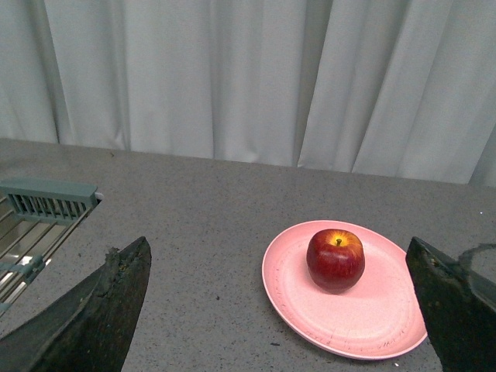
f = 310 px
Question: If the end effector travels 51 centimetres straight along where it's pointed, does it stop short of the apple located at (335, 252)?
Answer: no

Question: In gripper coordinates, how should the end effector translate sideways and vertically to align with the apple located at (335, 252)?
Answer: right 10.2 centimetres; down 19.8 centimetres

